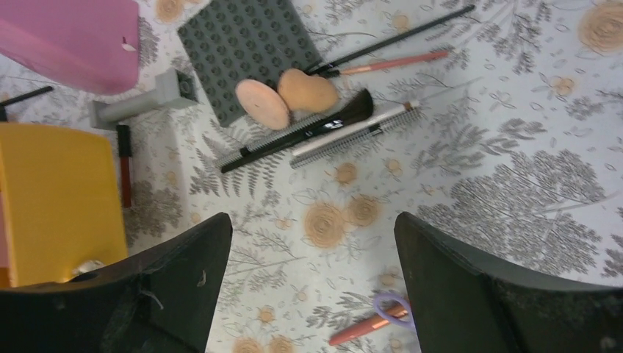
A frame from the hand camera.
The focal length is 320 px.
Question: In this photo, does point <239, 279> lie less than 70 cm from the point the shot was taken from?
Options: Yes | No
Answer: Yes

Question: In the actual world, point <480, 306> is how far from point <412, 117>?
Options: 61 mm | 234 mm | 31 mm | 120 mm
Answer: 234 mm

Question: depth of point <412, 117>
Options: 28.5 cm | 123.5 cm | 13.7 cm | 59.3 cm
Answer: 28.5 cm

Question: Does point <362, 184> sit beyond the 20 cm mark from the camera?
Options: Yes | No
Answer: Yes

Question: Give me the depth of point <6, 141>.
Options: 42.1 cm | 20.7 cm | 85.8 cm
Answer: 20.7 cm

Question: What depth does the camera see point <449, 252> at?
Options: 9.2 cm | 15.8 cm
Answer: 9.2 cm

